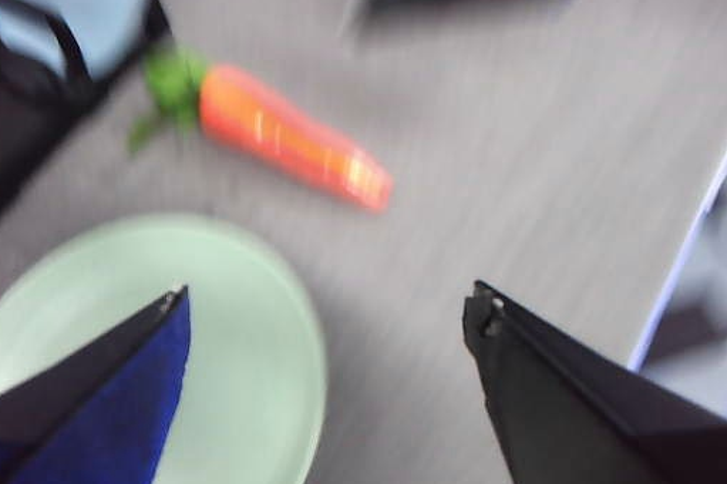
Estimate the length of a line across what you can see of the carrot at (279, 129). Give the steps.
Actual span ~ 14.8 cm
Edge pixels: (154, 98), (363, 151)
Span in pixels = sqrt((363 - 154)**2 + (151 - 98)**2) = 216 px
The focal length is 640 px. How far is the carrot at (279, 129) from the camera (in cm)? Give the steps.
Depth = focal length * actual span / span in pixels = 640 * 14.8 / 216 = 43.9 cm
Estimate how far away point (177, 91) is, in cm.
43.2
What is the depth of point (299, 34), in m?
0.501
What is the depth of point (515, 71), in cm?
46.0
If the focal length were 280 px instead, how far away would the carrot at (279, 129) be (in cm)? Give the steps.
Depth = focal length * actual span / span in pixels = 280 * 14.8 / 216 = 19.2 cm
